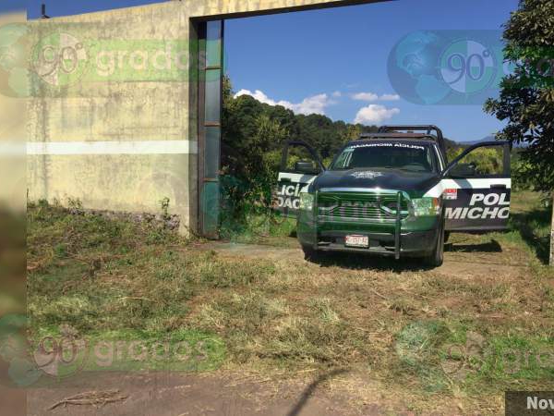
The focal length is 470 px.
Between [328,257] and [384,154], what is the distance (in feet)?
6.11

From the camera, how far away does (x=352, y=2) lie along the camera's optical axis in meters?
7.23

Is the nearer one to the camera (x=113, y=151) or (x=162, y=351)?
(x=162, y=351)

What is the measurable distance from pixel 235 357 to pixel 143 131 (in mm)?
5876

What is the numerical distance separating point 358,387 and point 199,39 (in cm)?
698

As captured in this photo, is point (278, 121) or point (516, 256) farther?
point (278, 121)

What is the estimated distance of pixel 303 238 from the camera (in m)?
6.60

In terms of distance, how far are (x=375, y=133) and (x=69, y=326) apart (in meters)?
6.42

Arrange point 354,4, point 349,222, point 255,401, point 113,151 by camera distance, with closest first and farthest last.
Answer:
point 255,401 < point 349,222 < point 354,4 < point 113,151

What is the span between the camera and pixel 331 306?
4.87 meters

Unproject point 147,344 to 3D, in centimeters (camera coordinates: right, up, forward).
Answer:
(-109, -115, 406)

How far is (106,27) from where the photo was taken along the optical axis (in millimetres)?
8776

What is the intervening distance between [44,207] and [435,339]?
7729 mm

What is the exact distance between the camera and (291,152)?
60.9ft

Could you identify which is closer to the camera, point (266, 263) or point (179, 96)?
point (266, 263)

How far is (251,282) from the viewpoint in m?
5.83

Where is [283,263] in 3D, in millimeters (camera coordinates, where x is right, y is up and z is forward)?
(91, -803, 6807)

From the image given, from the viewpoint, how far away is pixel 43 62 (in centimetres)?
900

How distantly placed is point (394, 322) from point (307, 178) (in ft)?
11.8

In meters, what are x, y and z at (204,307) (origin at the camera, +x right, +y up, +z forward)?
(-0.72, -0.99, 4.79)

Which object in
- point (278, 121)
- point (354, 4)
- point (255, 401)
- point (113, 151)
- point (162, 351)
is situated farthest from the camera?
point (278, 121)

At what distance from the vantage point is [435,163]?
7.13m

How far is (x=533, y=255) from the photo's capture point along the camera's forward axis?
718 centimetres
